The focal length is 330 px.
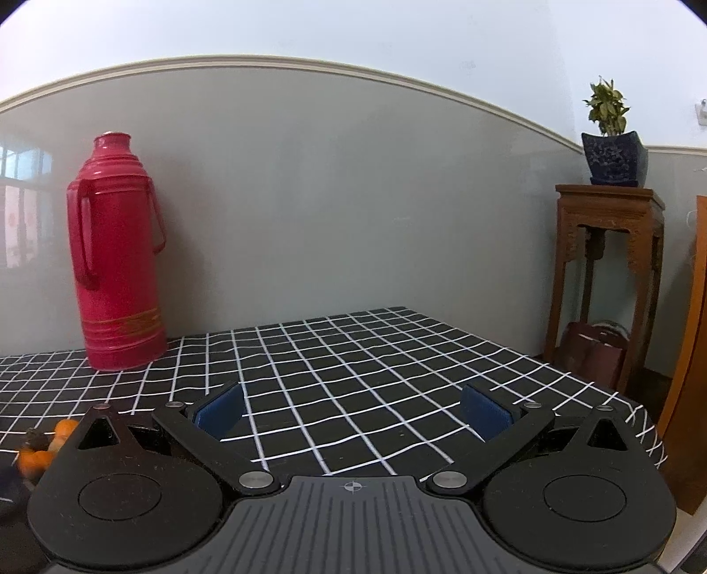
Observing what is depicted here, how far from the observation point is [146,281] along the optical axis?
42.6 cm

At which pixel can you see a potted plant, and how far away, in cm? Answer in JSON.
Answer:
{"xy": [612, 137], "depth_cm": 61.0}

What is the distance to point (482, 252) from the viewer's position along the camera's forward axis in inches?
32.53

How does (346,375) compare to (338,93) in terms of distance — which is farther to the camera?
(338,93)

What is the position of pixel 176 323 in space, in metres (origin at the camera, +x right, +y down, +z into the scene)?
(-0.325, 0.033, 0.547)

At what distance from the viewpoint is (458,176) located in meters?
0.752

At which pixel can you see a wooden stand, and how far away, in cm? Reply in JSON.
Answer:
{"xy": [611, 206], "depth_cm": 64.8}

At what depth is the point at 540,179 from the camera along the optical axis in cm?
89.6

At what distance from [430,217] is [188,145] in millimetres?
540

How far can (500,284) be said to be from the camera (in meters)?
0.879

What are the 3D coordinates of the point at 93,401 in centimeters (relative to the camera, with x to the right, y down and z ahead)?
(-32.0, 11.8, 30.0)

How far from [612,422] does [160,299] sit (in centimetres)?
62.5

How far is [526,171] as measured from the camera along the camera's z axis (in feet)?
2.825

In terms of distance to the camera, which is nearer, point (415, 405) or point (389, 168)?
point (415, 405)

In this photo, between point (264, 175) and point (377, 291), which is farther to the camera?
point (377, 291)

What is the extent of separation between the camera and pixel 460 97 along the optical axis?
0.712m

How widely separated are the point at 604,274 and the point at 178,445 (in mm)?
1319

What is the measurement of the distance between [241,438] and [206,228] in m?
0.406

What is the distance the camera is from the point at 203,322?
56.9 cm
